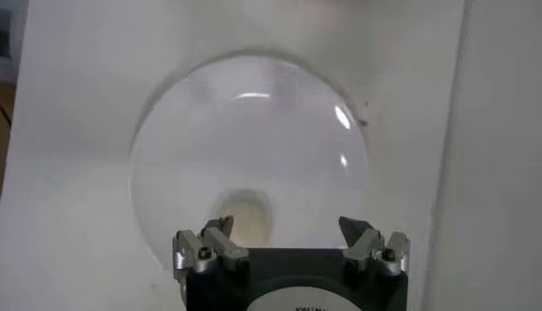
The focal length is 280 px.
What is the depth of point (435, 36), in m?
0.46
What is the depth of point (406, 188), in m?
0.46
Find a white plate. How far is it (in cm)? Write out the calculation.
Pixel: (249, 135)
Endpoints: (132, 170), (363, 141)
Apparent size = sqrt((363 - 132)^2 + (170 - 141)^2) = 233 px
True size: about 32.7 cm
Distance = focal length * true size / apparent size = 280 * 32.7 / 233 = 39.3 cm
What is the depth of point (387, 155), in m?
0.45
